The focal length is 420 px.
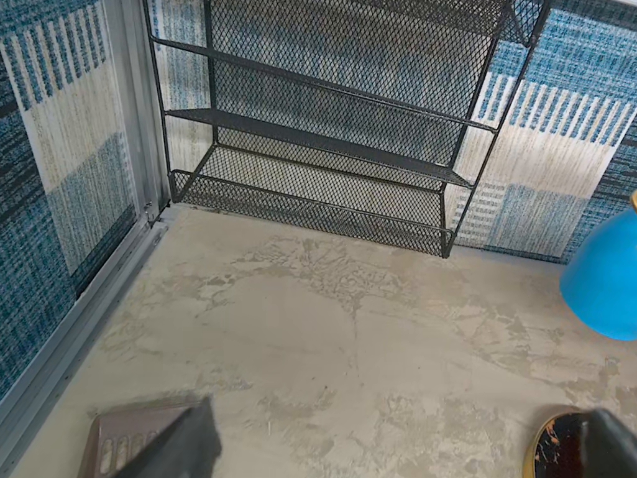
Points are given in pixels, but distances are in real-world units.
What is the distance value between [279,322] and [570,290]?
31.2cm

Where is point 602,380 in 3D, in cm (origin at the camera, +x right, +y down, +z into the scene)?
(34.7, 16.2, 47.2)

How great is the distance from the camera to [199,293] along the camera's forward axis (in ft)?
1.738

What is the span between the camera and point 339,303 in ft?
1.740

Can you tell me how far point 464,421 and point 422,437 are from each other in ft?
0.166

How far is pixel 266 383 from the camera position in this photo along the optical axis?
45.4cm

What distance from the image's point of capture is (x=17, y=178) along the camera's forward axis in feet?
1.431

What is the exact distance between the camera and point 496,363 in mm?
481

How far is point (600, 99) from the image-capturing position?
1.559 feet

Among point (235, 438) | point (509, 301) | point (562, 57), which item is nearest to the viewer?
point (235, 438)

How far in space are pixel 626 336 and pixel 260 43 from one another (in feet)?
1.616

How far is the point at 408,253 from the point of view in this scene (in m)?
0.602

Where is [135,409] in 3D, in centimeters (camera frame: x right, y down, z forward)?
(-15.3, 13.7, 42.0)

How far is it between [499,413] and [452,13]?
406 mm

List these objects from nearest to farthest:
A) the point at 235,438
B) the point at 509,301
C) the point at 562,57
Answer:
the point at 235,438 → the point at 562,57 → the point at 509,301

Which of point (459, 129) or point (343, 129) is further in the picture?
point (343, 129)

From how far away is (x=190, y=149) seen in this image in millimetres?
610

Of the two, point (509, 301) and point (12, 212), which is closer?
point (12, 212)

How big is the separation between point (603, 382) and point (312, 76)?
1.665 feet

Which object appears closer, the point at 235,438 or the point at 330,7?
the point at 235,438

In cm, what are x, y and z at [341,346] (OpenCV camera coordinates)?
(3.0, 11.1, 48.7)

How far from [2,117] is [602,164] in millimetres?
680

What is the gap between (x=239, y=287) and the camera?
0.537 meters
